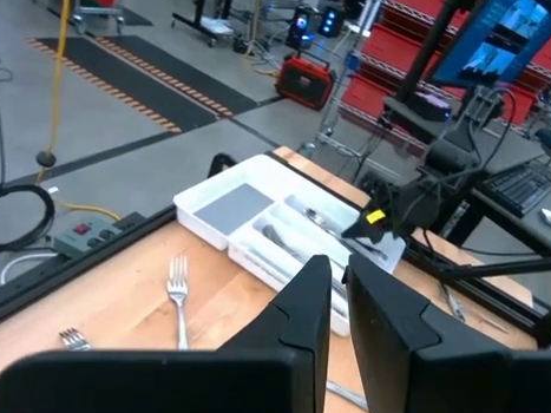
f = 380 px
The image puts the spot at 382,399 at a depth of 3 inches.
The camera is separated from the spot at 151,48 by 143 inches.
Comparing how far the spot at 412,302 and the spot at 309,31 are from the camera, the farther is the spot at 309,31.
From the viewpoint of this photo, the spot at 444,168 is 25 inches away.
The estimated distance from the spot at 412,302 to the spot at 309,31 is 210 inches.
The range from the camera to the spot at 221,33 is 168 inches.
